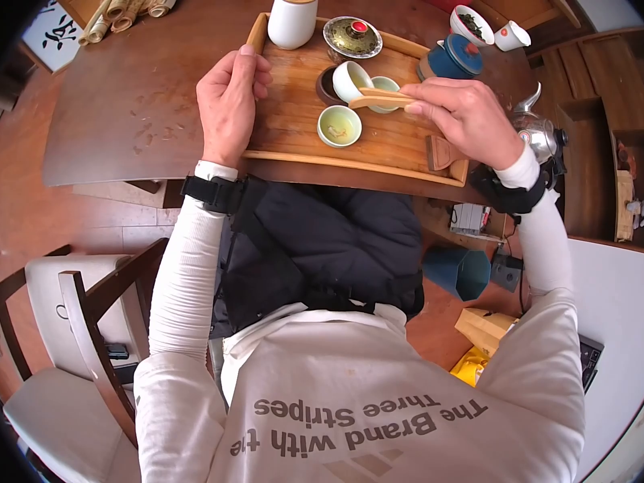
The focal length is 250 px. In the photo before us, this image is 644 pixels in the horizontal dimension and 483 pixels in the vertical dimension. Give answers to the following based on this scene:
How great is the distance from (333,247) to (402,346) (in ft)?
0.691

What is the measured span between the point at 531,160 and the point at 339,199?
15.25 inches

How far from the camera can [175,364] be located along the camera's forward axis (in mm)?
205

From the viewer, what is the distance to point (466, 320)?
1.197m

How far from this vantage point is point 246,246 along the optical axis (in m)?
0.396

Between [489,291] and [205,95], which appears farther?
[489,291]

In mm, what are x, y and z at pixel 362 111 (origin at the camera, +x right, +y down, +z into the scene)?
(57, -192, 325)

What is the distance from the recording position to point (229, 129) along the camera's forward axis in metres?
0.209

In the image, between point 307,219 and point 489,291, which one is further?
point 489,291

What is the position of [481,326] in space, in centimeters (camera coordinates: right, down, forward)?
(87.2, 46.9, 110.4)

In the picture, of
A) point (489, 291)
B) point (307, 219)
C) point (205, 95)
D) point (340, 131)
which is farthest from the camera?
point (489, 291)

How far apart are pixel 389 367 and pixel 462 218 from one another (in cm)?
75.2

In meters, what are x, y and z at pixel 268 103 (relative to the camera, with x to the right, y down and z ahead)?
(-0.076, -0.190, 0.299)

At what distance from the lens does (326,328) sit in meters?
0.330

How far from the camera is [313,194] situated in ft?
1.514

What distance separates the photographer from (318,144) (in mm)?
325

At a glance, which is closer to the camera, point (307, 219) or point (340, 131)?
point (340, 131)

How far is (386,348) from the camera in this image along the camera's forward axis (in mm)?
350

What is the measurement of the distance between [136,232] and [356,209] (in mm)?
921

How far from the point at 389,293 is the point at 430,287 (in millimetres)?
869

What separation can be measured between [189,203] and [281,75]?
0.736 feet

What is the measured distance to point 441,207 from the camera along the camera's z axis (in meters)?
0.883

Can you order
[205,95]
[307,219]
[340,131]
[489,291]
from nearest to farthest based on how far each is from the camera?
1. [205,95]
2. [340,131]
3. [307,219]
4. [489,291]
